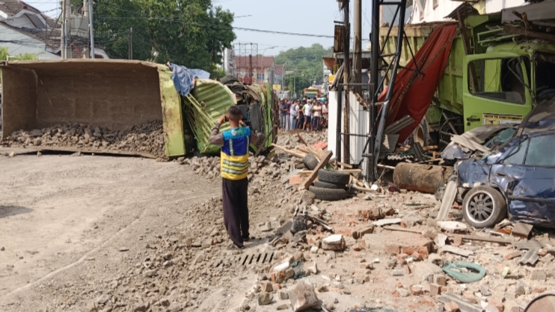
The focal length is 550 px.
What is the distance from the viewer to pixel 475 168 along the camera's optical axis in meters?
7.86

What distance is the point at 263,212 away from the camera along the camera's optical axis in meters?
9.37

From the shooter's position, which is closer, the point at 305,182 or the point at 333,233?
the point at 333,233

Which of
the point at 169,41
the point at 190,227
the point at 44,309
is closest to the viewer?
the point at 44,309

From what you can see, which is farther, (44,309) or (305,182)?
(305,182)

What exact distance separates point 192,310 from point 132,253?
6.36ft

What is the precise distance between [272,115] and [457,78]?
5.80 metres

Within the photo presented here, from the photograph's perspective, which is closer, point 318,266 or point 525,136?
point 318,266

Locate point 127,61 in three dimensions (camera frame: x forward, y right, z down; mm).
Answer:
(13789, -3755, -2379)

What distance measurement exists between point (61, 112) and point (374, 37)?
927 centimetres

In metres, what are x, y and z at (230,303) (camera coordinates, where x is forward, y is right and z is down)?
(5.14, -0.44, 1.38)

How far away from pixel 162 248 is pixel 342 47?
6.70 m

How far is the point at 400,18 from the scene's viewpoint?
37.3ft

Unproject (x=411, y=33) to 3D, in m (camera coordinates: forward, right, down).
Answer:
(15.01, 3.66, -3.35)

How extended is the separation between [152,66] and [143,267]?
8.32 m

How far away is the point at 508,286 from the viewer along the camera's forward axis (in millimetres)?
5336

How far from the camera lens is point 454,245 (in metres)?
6.59

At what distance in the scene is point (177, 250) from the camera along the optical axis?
6895mm

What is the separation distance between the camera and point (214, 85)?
45.1ft

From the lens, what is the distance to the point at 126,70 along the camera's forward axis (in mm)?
14648

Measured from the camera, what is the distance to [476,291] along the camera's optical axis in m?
5.22

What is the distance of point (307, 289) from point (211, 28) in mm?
38293

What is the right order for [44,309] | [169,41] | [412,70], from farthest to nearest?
1. [169,41]
2. [412,70]
3. [44,309]
